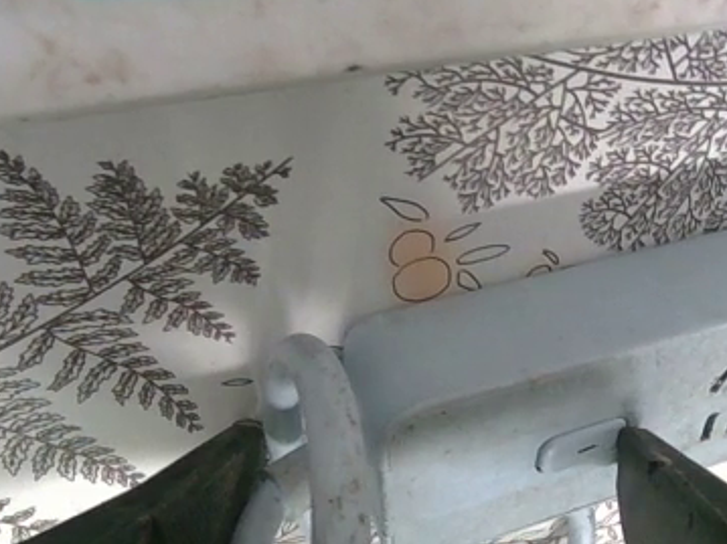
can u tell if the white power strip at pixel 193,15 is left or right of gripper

left

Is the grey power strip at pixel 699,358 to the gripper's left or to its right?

right

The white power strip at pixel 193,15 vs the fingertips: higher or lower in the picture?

higher

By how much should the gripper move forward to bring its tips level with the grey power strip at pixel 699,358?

around 8 mm

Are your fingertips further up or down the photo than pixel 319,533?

up

